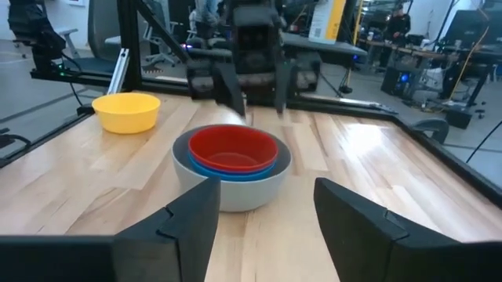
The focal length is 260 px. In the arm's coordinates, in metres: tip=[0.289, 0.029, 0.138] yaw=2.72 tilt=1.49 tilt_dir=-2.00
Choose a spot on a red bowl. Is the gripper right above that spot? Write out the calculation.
Red bowl: pixel (232, 148)
Where the gripper would land: below the picture
Error right in the picture ≈ -0.022 m
Error up in the picture ≈ 0.253 m
Picture right, in the arm's axes = (cos(yaw), sin(yaw)) = (cos(2.72), sin(2.72)) = (-0.912, 0.409)
Picture up, in the arm's axes = (-sin(yaw), cos(yaw)) = (-0.409, -0.912)
Move = error right * picture right + error up * picture up = -0.022 * (-0.912, 0.409) + 0.253 * (-0.409, -0.912) = (-0.083, -0.240) m
Goal = tip + move = (0.289, 0.029) + (-0.083, -0.240) = (0.206, -0.211) m
Distance to move = sqrt((-0.083)^2 + (-0.240)^2) = 0.254 m
Lined up (within 0.02 m)? 0.254 >= 0.02, so no
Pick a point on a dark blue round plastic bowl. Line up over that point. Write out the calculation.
Dark blue round plastic bowl: pixel (236, 177)
Where the gripper would land: below the picture
Error right in the picture ≈ -0.014 m
Error up in the picture ≈ 0.149 m
Picture right, in the arm's axes = (cos(yaw), sin(yaw)) = (cos(2.72), sin(2.72)) = (-0.912, 0.409)
Picture up, in the arm's axes = (-sin(yaw), cos(yaw)) = (-0.409, -0.912)
Move = error right * picture right + error up * picture up = -0.014 * (-0.912, 0.409) + 0.149 * (-0.409, -0.912) = (-0.048, -0.142) m
Goal = tip + move = (0.289, 0.029) + (-0.048, -0.142) = (0.241, -0.113) m
Distance to move = sqrt((-0.048)^2 + (-0.142)^2) = 0.150 m
Lined up before the move (within 0.02 m)? 0.150 >= 0.02, so no
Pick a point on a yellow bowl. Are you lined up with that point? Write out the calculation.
Yellow bowl: pixel (131, 114)
Where the gripper would land: below the picture
Error right in the picture ≈ -0.205 m
Error up in the picture ≈ 0.331 m
Picture right, in the arm's axes = (cos(yaw), sin(yaw)) = (cos(2.72), sin(2.72)) = (-0.912, 0.409)
Picture up, in the arm's axes = (-sin(yaw), cos(yaw)) = (-0.409, -0.912)
Move = error right * picture right + error up * picture up = -0.205 * (-0.912, 0.409) + 0.331 * (-0.409, -0.912) = (0.052, -0.386) m
Goal = tip + move = (0.289, 0.029) + (0.052, -0.386) = (0.341, -0.357) m
Distance to move = sqrt(0.052^2 + (-0.386)^2) = 0.389 m
Lined up (within 0.02 m)? 0.389 >= 0.02, so no
